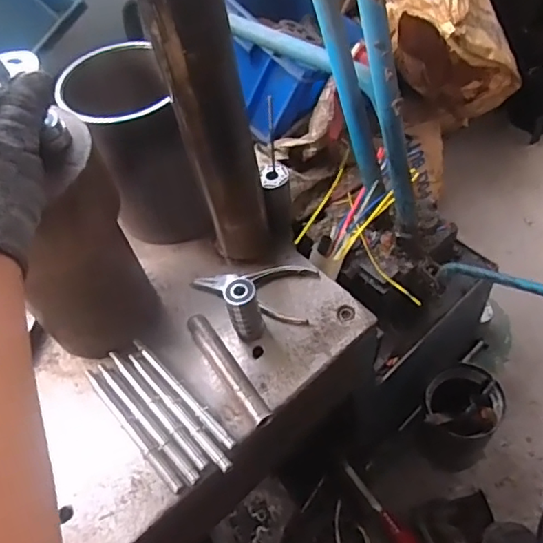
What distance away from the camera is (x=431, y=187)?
1.175 metres

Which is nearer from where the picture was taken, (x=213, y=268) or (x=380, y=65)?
(x=380, y=65)

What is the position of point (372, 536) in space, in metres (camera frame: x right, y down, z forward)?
(0.158, 0.411, 0.821)

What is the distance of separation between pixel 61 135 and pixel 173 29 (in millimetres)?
124

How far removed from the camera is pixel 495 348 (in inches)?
39.46

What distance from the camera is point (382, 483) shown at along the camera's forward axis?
0.896 m

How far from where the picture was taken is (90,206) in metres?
0.468

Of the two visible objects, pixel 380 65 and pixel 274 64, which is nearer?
pixel 380 65

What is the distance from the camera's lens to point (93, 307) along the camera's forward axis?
1.823 ft

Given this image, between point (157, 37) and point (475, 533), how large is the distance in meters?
0.812

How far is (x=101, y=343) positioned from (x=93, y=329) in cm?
2.0

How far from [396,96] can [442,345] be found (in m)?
0.516

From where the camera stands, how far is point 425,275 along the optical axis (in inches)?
28.27

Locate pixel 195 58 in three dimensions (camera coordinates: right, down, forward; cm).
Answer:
(-5.7, -16.7, 44.0)

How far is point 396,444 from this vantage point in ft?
3.005

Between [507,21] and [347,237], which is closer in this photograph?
[347,237]

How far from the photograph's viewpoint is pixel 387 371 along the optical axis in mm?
736

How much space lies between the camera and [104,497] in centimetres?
50.9

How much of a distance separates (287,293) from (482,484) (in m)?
0.528

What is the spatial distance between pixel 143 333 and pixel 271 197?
20.7 cm

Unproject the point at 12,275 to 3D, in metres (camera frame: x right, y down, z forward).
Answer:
(-0.156, 0.003, 0.353)

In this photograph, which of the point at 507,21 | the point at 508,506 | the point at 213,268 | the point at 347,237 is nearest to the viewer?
the point at 213,268

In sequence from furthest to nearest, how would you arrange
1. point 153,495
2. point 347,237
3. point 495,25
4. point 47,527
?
point 495,25, point 347,237, point 153,495, point 47,527
